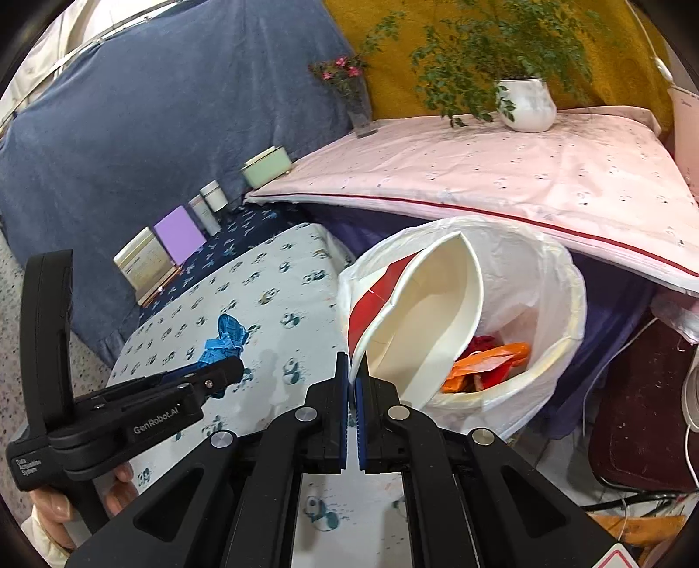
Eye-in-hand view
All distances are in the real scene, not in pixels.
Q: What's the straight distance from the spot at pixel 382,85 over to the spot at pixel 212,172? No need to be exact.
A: I'd say 833 mm.
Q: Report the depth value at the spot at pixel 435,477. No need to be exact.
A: Roughly 51 mm from the viewpoint.
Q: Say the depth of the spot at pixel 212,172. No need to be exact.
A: I'd say 967 mm.
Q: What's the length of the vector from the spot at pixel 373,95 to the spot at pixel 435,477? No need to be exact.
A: Looks like 1353 mm.
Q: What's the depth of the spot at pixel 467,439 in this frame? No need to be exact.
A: 65 mm.
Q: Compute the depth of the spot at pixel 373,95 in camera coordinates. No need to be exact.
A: It's roughly 1001 mm from the lens.
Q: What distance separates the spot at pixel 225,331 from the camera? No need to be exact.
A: 188 mm from the camera.
